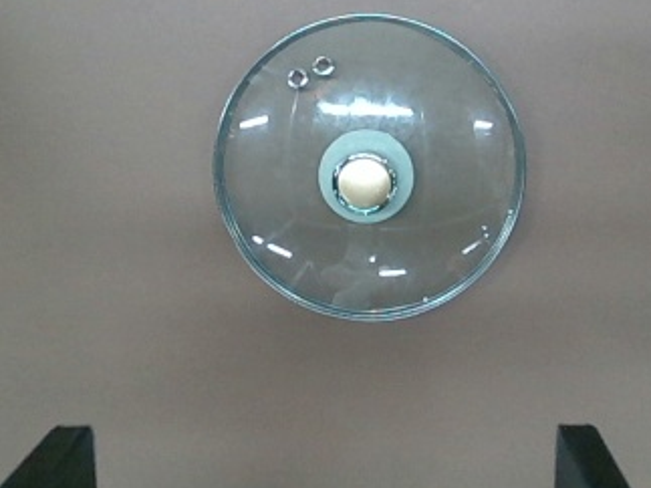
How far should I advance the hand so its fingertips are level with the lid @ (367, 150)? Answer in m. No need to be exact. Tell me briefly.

Something like 0.41 metres.

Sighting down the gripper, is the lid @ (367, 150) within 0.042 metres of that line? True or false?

true

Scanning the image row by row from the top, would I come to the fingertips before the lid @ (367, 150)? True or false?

False.

